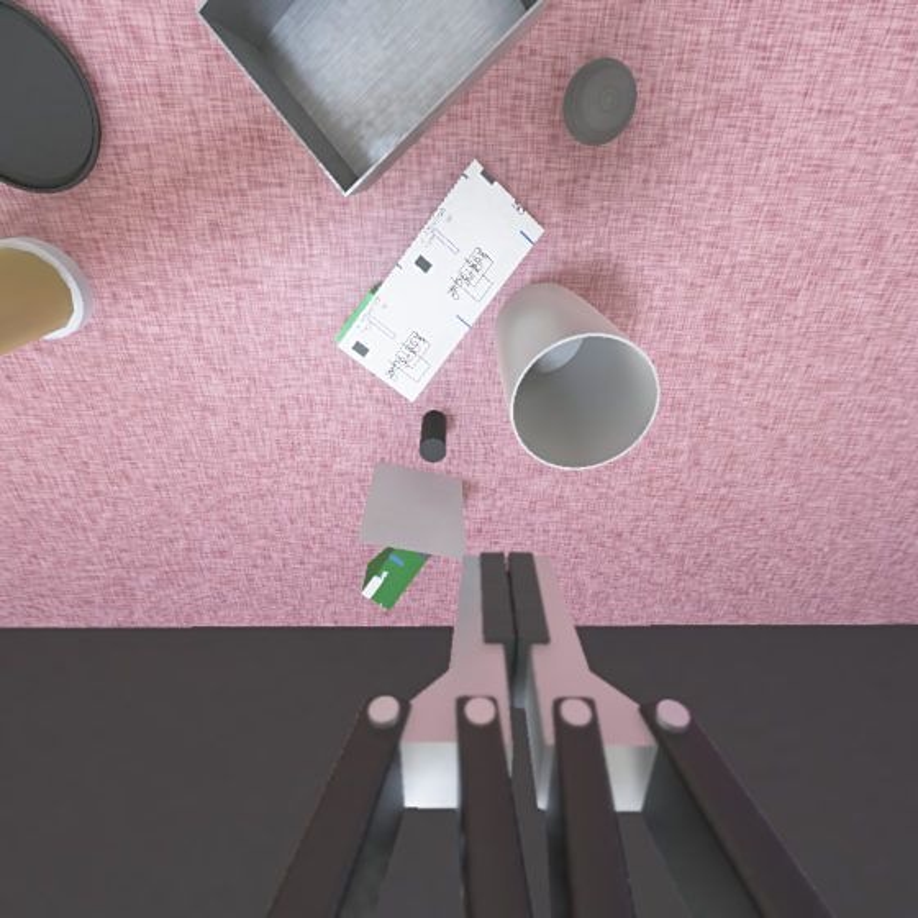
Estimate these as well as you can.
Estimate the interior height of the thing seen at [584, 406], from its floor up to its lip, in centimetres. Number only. 18.5
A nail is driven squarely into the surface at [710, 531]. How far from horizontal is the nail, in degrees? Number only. 90
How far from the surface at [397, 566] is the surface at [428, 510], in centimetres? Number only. 14.3
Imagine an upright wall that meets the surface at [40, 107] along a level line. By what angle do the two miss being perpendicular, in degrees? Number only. 0
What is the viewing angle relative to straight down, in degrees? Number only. 31
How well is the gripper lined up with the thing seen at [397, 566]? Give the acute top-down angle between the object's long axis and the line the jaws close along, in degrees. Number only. 45
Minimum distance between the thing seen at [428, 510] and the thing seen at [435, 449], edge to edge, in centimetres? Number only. 5.4
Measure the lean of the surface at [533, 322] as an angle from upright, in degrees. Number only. 1
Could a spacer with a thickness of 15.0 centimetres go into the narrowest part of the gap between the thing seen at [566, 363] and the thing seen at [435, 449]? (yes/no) no
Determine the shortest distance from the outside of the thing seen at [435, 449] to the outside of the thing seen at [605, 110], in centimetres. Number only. 28.0
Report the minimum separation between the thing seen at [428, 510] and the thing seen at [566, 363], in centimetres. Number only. 14.7
